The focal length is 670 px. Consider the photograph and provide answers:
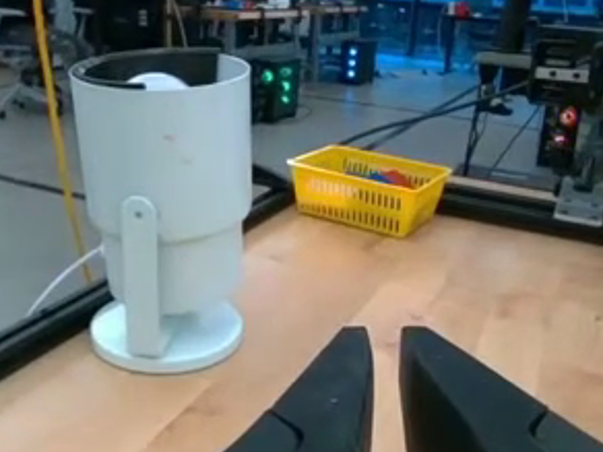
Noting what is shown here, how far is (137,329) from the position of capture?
41.0 centimetres

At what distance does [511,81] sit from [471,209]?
18.44 inches

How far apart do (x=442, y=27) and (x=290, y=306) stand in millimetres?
4675

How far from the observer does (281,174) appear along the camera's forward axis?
0.784 metres

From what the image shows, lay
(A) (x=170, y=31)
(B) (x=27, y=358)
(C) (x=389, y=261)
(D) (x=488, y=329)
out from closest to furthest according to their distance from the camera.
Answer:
(B) (x=27, y=358)
(D) (x=488, y=329)
(C) (x=389, y=261)
(A) (x=170, y=31)

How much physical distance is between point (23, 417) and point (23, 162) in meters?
3.261

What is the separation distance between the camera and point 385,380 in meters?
0.435

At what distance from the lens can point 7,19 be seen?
4436mm

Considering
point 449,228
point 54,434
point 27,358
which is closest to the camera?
point 54,434

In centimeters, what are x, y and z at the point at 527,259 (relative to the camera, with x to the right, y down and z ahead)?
(22.3, 3.3, 65.2)

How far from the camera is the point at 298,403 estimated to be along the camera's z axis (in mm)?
76

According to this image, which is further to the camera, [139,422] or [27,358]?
[27,358]

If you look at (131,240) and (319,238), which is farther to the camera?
(319,238)

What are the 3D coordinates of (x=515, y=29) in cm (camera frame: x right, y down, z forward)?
(37.1, -34.0, 115.3)

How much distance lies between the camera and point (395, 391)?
42.5cm

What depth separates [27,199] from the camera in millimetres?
2903

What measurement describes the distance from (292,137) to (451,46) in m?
1.870

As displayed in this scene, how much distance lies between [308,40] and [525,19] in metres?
3.788

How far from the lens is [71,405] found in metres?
0.389

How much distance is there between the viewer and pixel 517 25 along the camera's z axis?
114.7 centimetres

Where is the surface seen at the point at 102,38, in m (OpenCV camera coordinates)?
(-1.181, -1.115, 4.007)

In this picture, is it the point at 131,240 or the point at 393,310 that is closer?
the point at 131,240

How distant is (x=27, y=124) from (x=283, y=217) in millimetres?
3780
